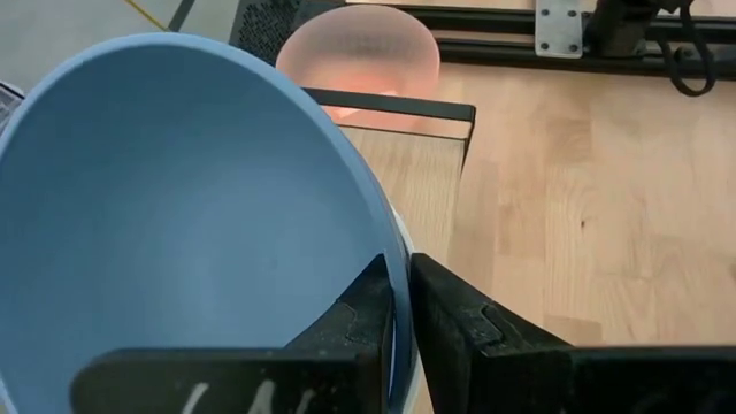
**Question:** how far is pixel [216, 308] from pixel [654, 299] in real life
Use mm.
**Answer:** Estimated: 356 millimetres.

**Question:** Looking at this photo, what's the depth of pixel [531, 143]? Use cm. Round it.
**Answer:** I'd say 39 centimetres.

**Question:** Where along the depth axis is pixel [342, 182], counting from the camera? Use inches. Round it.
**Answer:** Its depth is about 5 inches.

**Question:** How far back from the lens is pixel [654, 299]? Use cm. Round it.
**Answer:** Its depth is about 32 centimetres.

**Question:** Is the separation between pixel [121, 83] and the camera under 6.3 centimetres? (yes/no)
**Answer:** no

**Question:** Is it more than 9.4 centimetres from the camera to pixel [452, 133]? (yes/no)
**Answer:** yes

